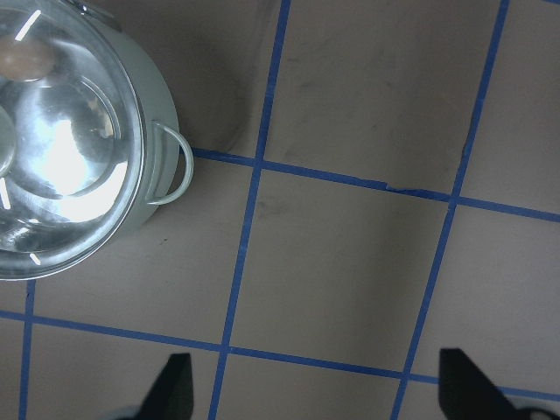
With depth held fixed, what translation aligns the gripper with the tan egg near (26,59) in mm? Shift 252 millimetres to the left and 179 millimetres up.
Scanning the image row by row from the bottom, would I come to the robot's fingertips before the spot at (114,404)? No.
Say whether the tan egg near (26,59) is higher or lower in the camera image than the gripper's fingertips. The tan egg near (26,59) is higher in the camera image.
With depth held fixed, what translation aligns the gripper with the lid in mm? Shift 225 millimetres to the left and 104 millimetres up.
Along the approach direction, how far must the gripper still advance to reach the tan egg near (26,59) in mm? The tan egg near (26,59) is 235 millimetres ahead.
